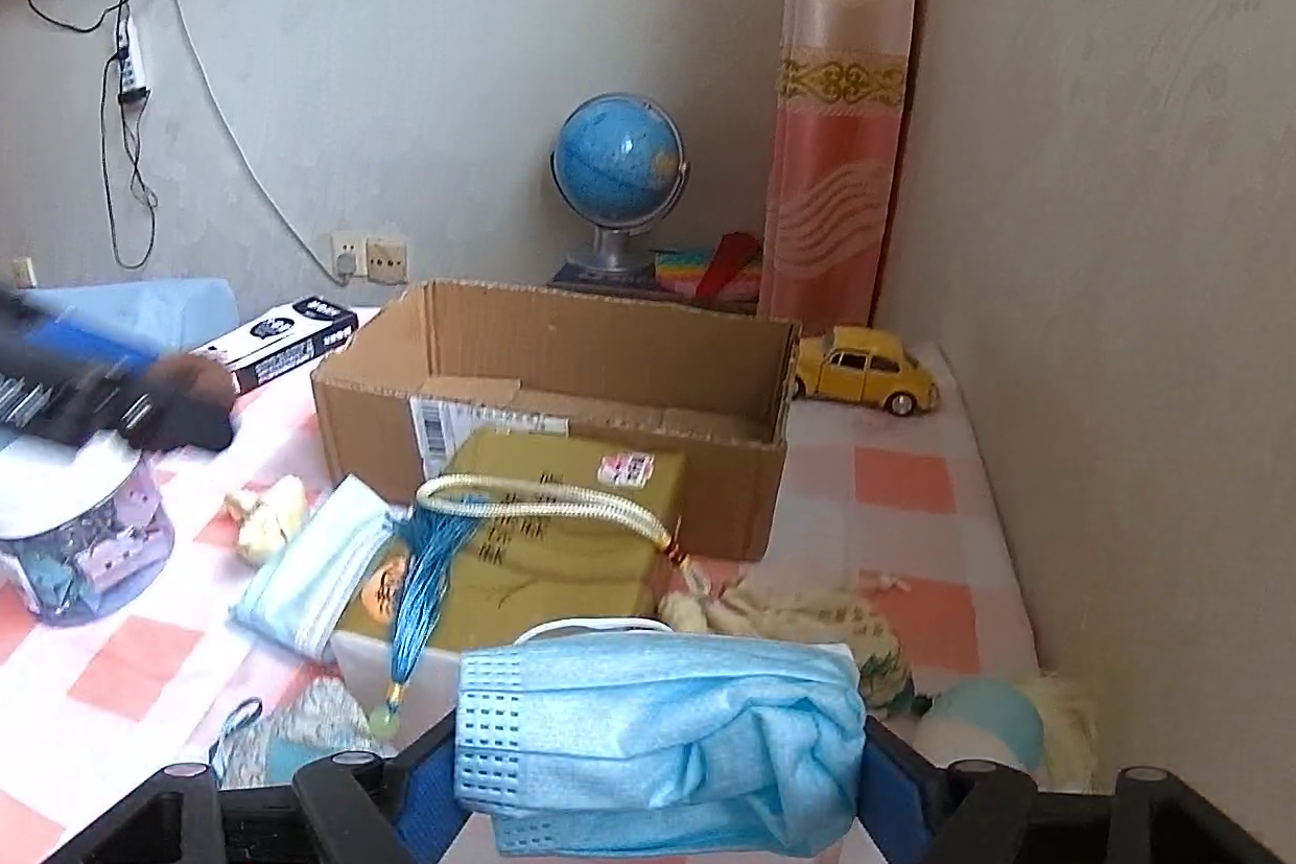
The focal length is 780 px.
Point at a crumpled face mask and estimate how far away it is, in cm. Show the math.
Position in the image: (665, 748)
Opposite edges: (455, 743), (864, 743)
Size in pixels = 864 - 455 = 409 px
Actual size ≈ 6.2 cm
Distance = focal length * actual size / size in pixels = 780 * 6.2 / 409 = 11.8 cm
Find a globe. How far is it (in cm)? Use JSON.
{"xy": [620, 153], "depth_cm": 104.0}
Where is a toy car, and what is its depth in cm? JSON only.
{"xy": [869, 369], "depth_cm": 47.9}
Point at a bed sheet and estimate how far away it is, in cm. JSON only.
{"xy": [122, 654], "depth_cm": 28.8}
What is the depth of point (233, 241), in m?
1.381
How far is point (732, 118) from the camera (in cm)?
116.4
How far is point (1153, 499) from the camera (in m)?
0.247
